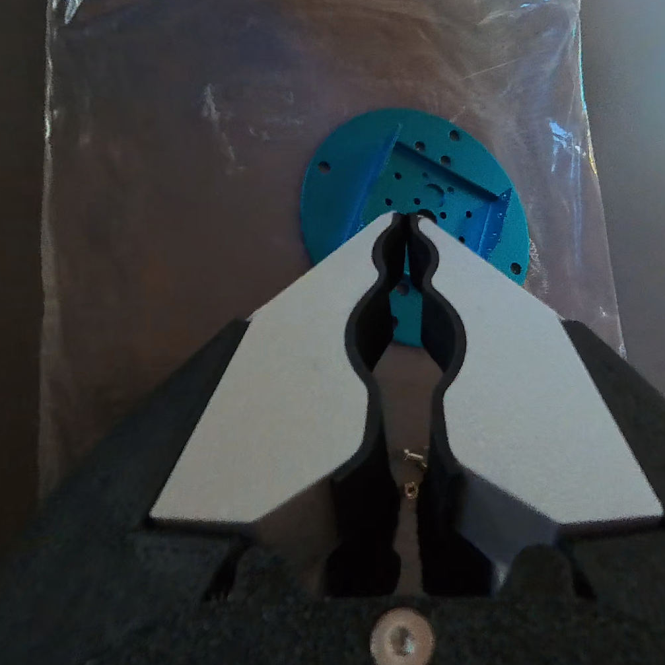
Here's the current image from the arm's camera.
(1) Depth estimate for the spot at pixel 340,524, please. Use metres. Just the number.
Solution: 0.075
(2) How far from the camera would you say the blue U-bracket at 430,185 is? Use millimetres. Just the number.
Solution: 169
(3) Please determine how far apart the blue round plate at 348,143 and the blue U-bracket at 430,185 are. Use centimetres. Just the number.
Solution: 3.0
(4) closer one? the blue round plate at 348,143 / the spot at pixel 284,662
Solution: spot at pixel 284,662
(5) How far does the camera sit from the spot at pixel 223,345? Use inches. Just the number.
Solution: 3.8
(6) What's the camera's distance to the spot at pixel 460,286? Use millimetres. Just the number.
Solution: 102
